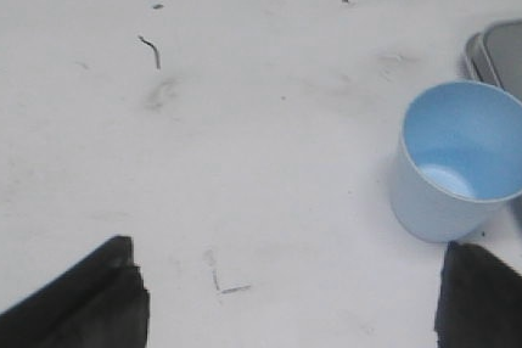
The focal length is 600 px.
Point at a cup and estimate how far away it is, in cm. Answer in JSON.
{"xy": [471, 151], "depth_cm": 37.5}
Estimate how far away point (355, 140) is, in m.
0.409
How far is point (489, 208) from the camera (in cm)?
31.0
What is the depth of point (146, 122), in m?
0.406
